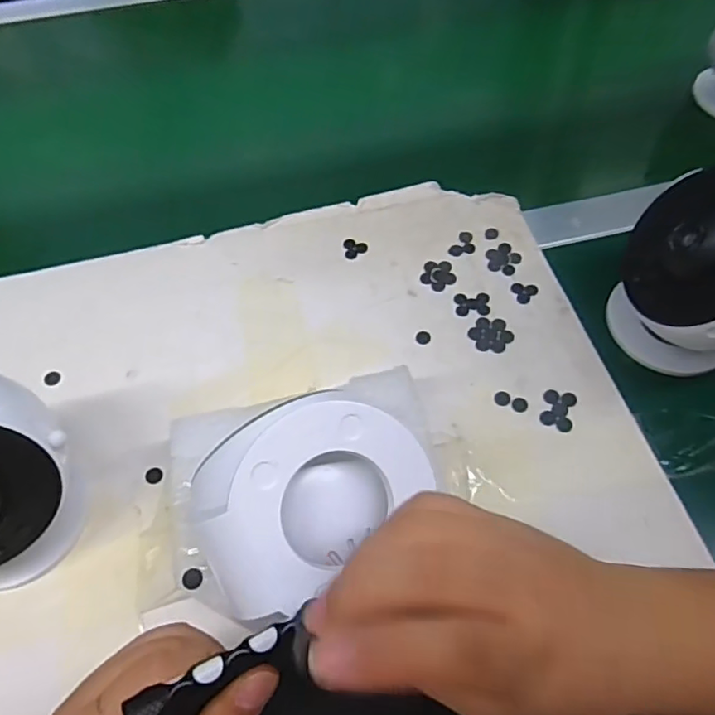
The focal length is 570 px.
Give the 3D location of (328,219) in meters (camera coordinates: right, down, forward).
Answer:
(-0.022, -0.109, 0.458)

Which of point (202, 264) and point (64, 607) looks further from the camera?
point (202, 264)

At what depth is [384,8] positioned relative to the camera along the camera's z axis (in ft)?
4.200

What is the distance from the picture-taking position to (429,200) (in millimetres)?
462

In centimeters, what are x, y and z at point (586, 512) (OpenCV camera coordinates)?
(13.7, 9.3, 33.6)

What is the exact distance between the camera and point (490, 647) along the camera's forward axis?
5.66 inches

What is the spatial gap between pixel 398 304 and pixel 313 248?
0.083 m

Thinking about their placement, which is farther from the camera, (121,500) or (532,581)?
(121,500)

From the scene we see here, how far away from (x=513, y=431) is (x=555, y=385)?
4.6cm

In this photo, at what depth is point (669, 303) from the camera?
0.335m

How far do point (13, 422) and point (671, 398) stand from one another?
1.270 feet

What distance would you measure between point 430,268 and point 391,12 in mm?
1101

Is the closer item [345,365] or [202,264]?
[345,365]

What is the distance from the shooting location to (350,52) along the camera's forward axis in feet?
4.350

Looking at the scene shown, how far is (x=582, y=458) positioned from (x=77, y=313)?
1.201 ft

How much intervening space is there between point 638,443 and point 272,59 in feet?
4.040

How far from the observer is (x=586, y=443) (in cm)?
35.8

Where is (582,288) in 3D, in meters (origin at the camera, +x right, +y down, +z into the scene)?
(0.167, -0.050, 0.421)

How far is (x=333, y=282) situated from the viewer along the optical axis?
433 mm

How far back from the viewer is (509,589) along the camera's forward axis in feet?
0.528

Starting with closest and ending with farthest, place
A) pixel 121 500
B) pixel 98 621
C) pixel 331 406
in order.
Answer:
1. pixel 331 406
2. pixel 98 621
3. pixel 121 500

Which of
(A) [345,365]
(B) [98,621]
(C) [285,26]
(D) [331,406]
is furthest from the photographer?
(C) [285,26]

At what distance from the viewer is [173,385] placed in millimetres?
390
